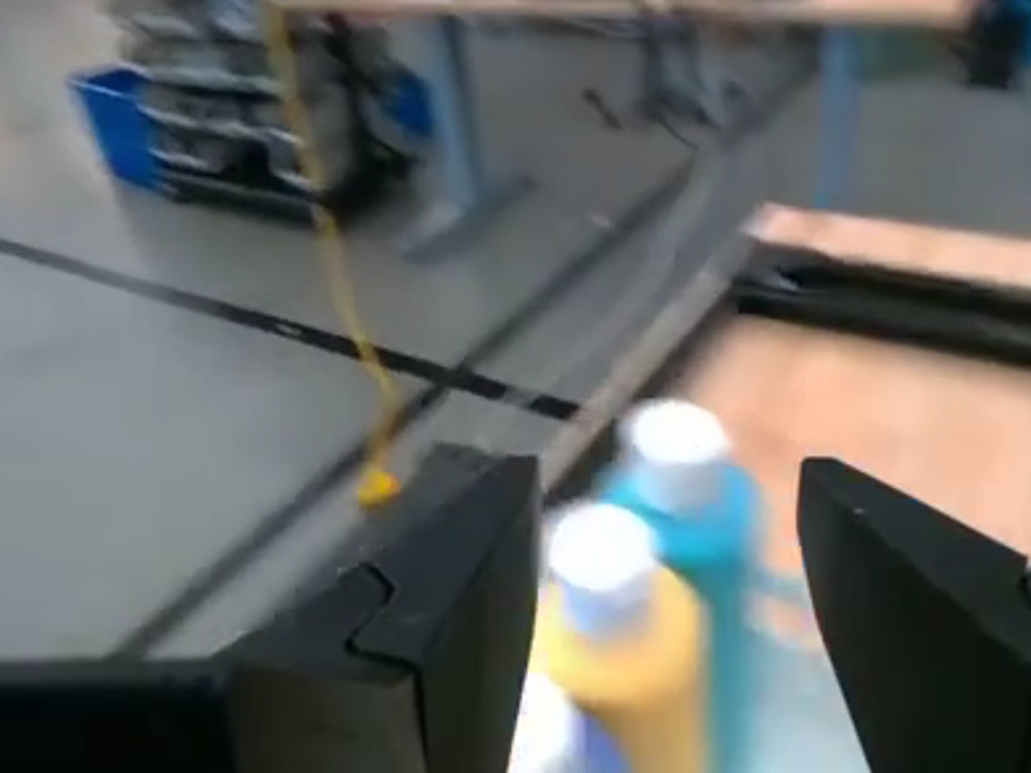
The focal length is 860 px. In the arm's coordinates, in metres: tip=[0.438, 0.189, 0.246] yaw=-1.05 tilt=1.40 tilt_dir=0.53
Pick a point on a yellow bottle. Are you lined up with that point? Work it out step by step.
Yellow bottle: at (631, 660)
Going straight down, the gripper lands: below the image
Gap right in the image ≈ -0.009 m
Gap up in the image ≈ 0.061 m
Image right, in the arm's axes = (cos(yaw), sin(yaw)) = (cos(-1.05), sin(-1.05)) = (0.498, -0.867)
Image up, in the arm's axes = (-sin(yaw), cos(yaw)) = (0.867, 0.498)
Move = gap right × image right + gap up × image up = -0.009 × (0.498, -0.867) + 0.061 × (0.867, 0.498) = (0.048, 0.038) m
New position = tip + move = (0.438, 0.189) + (0.048, 0.038) = (0.486, 0.227) m
Distance to move = √(0.048² + 0.038²) = 0.061 m
Lined up (within 0.02 m)? 0.061 ≥ 0.02, so no
